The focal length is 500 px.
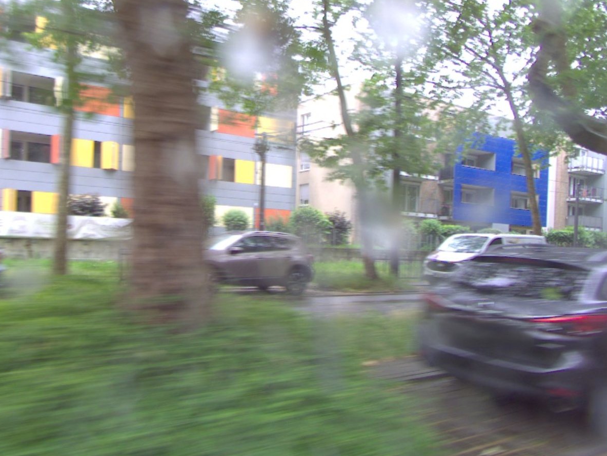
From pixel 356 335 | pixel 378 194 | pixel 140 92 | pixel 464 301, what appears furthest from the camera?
pixel 378 194

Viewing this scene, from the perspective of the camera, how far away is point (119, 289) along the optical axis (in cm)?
384

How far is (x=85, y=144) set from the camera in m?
25.2

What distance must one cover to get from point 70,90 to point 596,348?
4480 mm

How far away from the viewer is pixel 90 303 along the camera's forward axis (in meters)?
3.87

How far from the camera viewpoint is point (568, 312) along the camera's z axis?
407 centimetres

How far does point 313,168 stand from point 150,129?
121 feet

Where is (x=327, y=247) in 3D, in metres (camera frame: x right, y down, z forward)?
(1.27, 1.07, 29.15)

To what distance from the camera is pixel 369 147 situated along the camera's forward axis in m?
17.0

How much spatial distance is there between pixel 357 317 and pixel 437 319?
2963 mm

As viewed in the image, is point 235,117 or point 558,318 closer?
point 558,318

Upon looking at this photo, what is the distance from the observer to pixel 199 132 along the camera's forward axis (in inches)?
159

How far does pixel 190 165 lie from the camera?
3.87 m

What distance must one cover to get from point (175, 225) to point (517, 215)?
46.7 m

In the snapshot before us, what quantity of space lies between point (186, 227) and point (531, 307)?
276 cm

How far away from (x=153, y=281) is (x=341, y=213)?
27531 millimetres

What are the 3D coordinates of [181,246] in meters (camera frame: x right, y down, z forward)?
(-0.94, 0.13, 3.78)

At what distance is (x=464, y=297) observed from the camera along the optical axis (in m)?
4.56

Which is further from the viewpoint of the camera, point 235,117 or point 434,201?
point 434,201

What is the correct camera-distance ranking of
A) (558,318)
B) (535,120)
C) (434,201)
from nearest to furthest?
(558,318), (535,120), (434,201)

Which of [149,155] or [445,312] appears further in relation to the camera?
[445,312]

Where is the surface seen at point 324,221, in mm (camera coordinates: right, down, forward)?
(1176, -375, 30415)

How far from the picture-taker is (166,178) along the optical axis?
12.3ft
